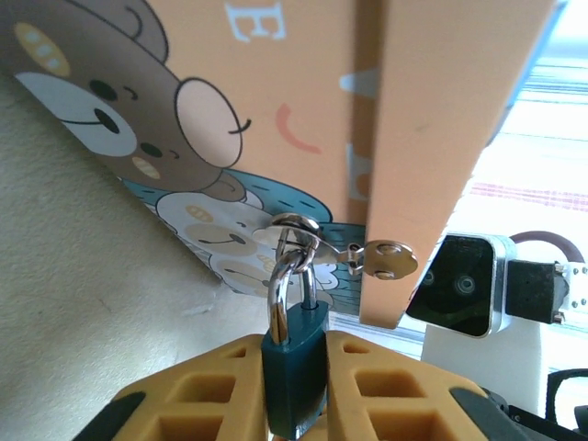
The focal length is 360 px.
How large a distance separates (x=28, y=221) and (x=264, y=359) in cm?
5.7

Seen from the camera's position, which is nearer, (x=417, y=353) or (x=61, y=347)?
(x=61, y=347)

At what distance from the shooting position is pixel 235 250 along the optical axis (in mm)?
107

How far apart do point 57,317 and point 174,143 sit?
0.174 feet

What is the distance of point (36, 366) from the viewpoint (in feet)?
0.27

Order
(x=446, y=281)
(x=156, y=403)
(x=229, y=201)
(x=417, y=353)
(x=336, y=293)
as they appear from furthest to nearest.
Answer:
1. (x=417, y=353)
2. (x=446, y=281)
3. (x=336, y=293)
4. (x=229, y=201)
5. (x=156, y=403)

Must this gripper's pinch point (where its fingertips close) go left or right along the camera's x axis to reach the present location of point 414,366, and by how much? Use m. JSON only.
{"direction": "right", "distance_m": 0.023}

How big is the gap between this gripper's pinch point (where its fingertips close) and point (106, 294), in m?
0.06

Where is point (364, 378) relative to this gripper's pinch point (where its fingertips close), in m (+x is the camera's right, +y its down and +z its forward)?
(0.013, -0.003, -0.022)

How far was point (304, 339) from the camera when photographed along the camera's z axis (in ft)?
0.27

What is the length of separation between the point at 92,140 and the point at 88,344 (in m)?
0.06

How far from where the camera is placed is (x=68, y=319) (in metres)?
0.09

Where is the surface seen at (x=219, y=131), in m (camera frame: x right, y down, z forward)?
(-0.012, -0.015, 0.061)

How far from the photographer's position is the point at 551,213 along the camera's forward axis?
0.67 meters

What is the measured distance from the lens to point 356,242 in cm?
8.3

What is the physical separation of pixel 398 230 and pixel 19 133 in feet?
0.25

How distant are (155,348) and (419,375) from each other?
0.304 feet

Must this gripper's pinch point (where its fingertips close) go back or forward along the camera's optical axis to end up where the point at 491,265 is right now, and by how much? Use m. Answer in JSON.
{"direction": "forward", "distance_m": 0.051}

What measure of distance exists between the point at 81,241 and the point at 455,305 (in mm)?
144

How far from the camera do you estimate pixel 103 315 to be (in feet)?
0.32

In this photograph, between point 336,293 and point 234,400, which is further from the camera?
point 336,293

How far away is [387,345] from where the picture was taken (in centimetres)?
68.6

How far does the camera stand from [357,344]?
0.08m

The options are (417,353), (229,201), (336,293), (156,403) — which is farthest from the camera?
(417,353)

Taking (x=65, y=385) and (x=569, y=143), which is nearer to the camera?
(x=65, y=385)

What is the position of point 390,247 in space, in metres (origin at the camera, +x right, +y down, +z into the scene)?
(0.021, 0.006, 0.075)

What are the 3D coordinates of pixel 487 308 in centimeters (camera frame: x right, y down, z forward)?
(8.0, 3.6, 14.5)
